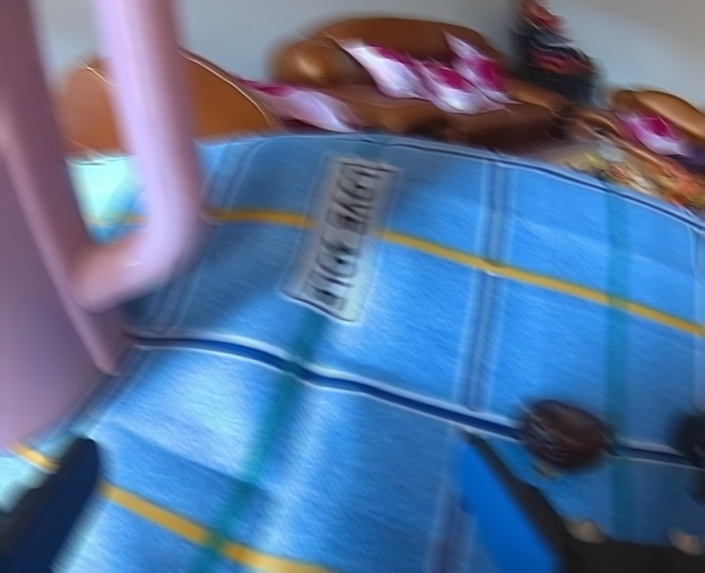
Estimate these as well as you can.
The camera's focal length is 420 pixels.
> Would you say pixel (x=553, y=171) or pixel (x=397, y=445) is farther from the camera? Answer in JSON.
{"result": "pixel (x=553, y=171)"}
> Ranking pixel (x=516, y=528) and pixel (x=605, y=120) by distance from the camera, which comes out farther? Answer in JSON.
{"result": "pixel (x=605, y=120)"}
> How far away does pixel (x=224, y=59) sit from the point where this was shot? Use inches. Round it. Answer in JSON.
{"result_in": 76}
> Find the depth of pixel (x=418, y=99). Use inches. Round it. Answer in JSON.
{"result_in": 73}
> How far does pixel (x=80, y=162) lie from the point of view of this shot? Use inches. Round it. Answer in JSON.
{"result_in": 12}
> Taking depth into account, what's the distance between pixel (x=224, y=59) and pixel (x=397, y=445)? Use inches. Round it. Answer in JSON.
{"result_in": 90}
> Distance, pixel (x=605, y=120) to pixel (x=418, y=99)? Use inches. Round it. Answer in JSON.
{"result_in": 70}
